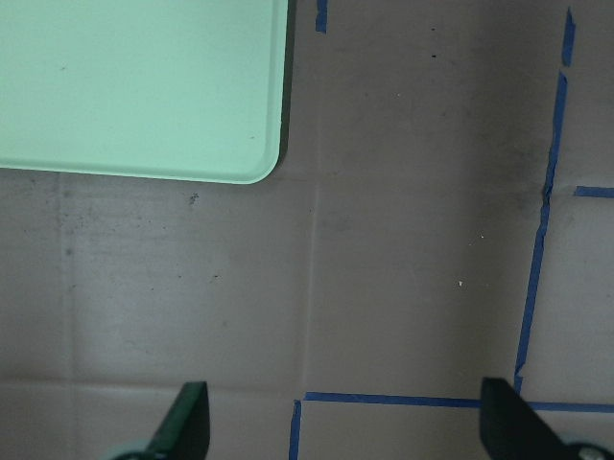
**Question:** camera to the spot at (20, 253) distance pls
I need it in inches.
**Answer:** The camera is 17.6 in from the spot at (20, 253).

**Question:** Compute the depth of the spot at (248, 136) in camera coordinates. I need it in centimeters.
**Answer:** Around 43.0 cm.

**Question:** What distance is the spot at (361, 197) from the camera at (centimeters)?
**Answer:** The depth is 44.4 cm.

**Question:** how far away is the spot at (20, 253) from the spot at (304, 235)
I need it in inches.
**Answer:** Close to 11.3 in.

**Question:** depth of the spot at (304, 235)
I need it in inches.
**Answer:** 17.7 in, roughly.

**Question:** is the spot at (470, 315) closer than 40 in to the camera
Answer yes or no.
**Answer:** Yes.

